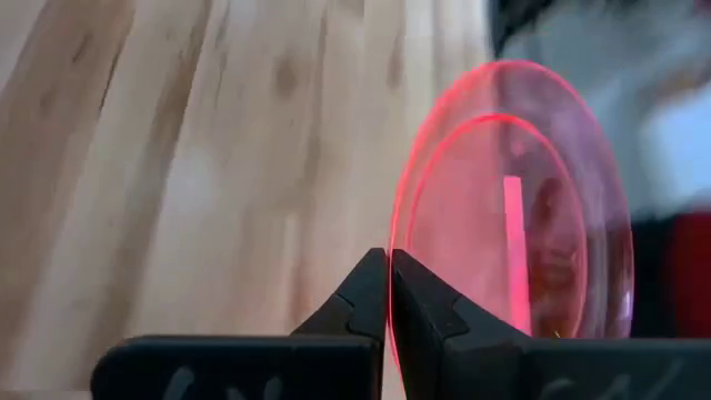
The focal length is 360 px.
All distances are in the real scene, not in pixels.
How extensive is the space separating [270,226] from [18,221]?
0.133 metres

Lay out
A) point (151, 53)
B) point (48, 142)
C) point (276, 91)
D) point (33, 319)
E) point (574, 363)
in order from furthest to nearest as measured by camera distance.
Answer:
point (276, 91) → point (151, 53) → point (48, 142) → point (33, 319) → point (574, 363)

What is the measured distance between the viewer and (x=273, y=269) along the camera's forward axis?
0.242 meters

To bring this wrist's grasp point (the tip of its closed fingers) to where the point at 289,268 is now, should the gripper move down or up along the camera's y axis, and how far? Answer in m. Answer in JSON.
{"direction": "down", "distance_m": 0.026}

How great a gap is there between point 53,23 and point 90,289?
0.541 ft

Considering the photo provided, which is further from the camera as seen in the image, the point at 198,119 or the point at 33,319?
the point at 198,119

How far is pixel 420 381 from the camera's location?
0.234ft

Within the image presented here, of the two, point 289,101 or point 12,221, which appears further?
point 289,101

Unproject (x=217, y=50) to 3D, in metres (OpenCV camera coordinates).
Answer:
(-0.106, -0.114, 0.269)

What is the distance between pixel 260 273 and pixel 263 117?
0.117 m

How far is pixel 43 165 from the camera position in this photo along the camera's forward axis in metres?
0.196

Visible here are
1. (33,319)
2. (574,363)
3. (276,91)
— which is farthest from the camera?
(276,91)

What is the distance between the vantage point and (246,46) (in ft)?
0.924

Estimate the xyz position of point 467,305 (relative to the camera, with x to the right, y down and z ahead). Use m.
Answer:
(0.021, 0.020, 0.069)

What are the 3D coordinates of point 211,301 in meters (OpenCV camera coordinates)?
(-0.089, 0.060, 0.218)

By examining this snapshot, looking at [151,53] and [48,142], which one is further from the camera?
[151,53]

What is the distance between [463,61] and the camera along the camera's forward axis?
42.0cm

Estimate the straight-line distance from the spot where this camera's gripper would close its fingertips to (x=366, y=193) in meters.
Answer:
0.190

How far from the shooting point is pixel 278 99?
0.927 ft

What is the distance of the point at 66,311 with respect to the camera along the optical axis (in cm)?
18.3

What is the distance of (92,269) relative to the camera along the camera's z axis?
19.4cm

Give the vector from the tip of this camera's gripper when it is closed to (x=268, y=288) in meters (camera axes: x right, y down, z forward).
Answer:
(-0.069, 0.037, 0.127)

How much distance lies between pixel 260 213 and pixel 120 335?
10.5 cm

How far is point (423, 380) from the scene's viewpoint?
0.069 m

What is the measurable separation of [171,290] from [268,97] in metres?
0.155

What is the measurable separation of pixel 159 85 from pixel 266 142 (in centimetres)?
7.9

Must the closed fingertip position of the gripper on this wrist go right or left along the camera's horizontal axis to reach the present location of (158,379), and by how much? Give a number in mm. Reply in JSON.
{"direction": "left", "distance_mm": 30}
